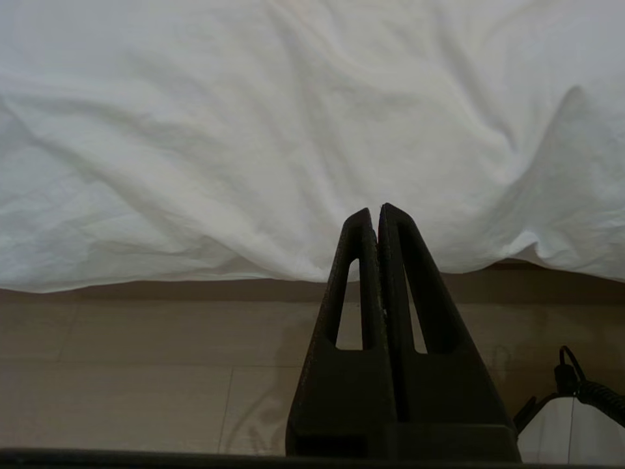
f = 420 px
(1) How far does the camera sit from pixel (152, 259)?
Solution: 0.411 m or so.
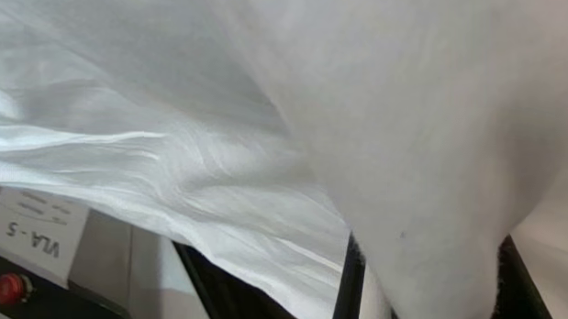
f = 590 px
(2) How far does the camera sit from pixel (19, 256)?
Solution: 0.570 m or so.
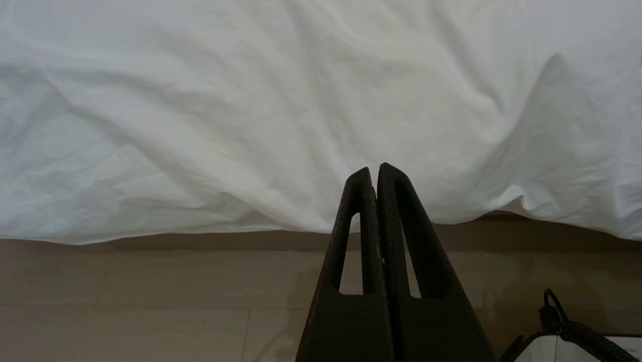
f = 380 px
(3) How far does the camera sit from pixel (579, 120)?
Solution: 0.325 m or so.
